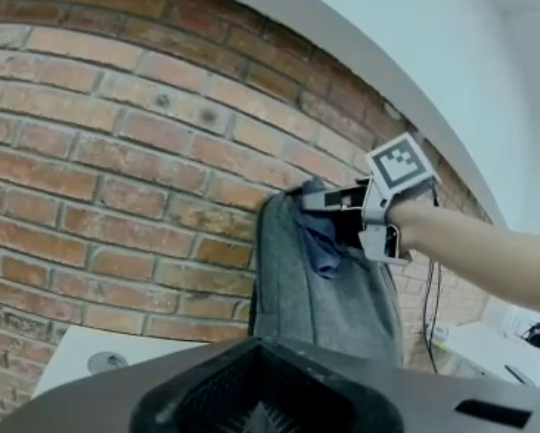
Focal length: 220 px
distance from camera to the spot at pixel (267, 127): 0.422 metres
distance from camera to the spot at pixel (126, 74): 0.301 metres
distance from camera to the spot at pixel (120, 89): 0.301 metres
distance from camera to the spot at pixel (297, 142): 0.454 metres
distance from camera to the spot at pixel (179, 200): 0.368 metres
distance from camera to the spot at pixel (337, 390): 0.059 metres
